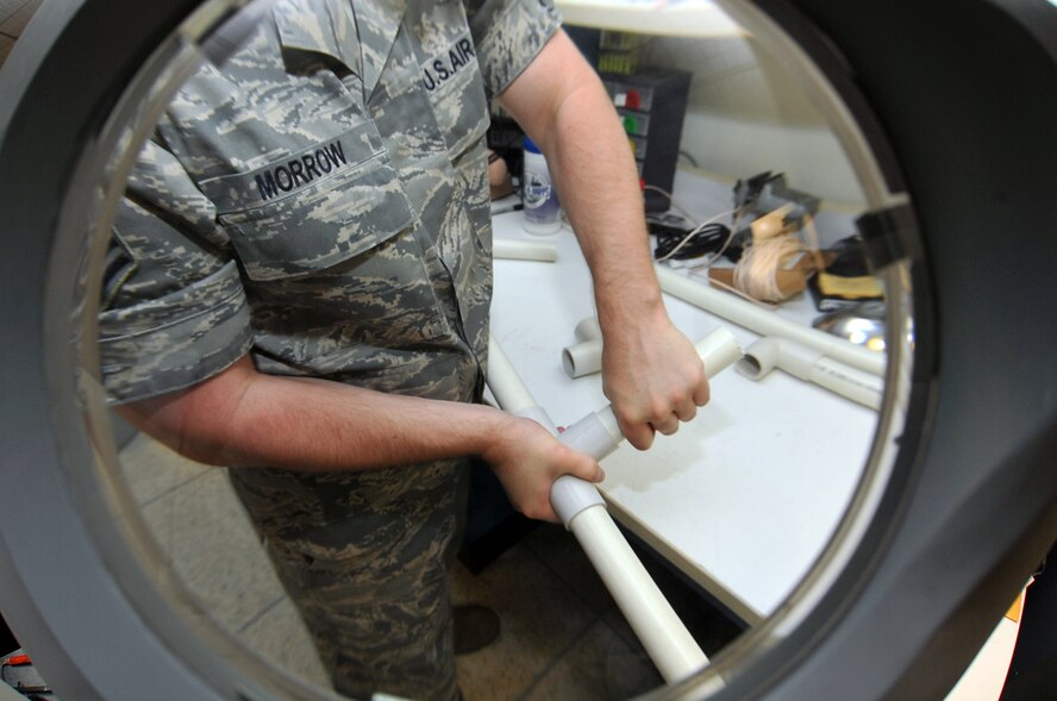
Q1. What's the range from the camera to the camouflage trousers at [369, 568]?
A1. Depth: 911 millimetres.

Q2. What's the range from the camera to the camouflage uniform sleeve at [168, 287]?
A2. Depth: 631 millimetres.

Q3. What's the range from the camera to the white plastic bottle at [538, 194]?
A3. Depth: 1151 millimetres.

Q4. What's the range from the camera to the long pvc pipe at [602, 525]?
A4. Depth: 728 millimetres.

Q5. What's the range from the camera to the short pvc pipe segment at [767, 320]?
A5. Depth: 937 millimetres.

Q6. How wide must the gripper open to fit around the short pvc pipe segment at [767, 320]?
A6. I'd put it at 34 millimetres.

